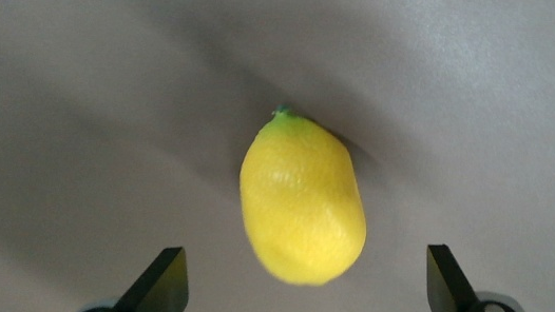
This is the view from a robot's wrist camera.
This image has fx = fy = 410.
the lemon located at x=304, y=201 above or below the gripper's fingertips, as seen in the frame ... above
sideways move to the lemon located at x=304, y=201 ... 0.3 cm to the left
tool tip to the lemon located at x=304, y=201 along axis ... 2.4 cm
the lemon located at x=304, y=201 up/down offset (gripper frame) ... 1.2 cm up
